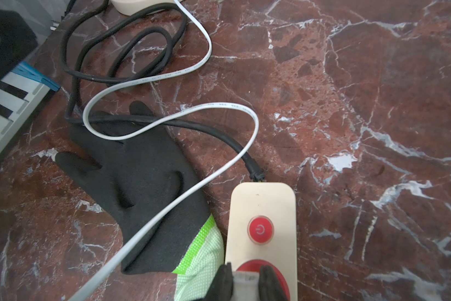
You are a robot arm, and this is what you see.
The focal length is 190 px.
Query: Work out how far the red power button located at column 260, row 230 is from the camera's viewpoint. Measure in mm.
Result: Around 122 mm
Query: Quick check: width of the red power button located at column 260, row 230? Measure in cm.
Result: Around 1.7 cm
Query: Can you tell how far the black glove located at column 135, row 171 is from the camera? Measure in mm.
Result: Around 184 mm
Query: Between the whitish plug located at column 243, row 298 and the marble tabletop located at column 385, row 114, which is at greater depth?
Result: The marble tabletop
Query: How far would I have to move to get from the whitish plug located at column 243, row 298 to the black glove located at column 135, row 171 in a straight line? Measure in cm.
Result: Around 15.9 cm
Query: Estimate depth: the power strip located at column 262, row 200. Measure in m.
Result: Around 0.129 m
